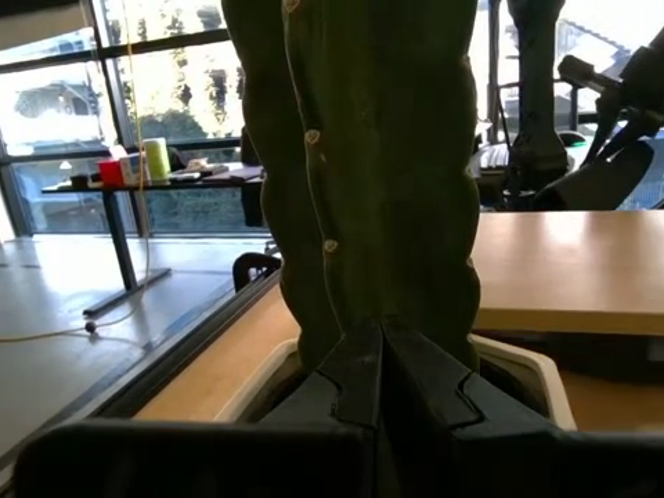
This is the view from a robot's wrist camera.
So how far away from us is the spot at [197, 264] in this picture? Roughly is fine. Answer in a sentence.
The spot at [197, 264] sits 348 centimetres from the camera.
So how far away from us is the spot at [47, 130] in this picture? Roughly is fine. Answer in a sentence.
The spot at [47, 130] sits 415 centimetres from the camera.
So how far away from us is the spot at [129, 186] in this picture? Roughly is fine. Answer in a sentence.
The spot at [129, 186] sits 233 centimetres from the camera.
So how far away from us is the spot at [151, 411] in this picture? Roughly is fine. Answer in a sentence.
The spot at [151, 411] sits 39 centimetres from the camera.
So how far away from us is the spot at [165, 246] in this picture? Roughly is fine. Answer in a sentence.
The spot at [165, 246] sits 398 centimetres from the camera.
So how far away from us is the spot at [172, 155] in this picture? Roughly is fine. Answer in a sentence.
The spot at [172, 155] sits 247 centimetres from the camera.
